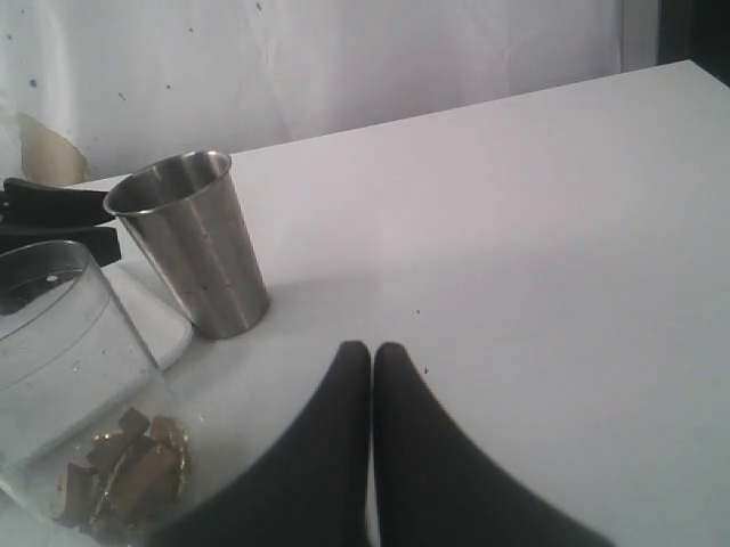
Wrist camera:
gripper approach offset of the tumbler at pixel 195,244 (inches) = 11
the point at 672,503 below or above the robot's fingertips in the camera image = below
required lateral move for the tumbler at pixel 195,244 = left
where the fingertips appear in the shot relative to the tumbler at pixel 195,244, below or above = below
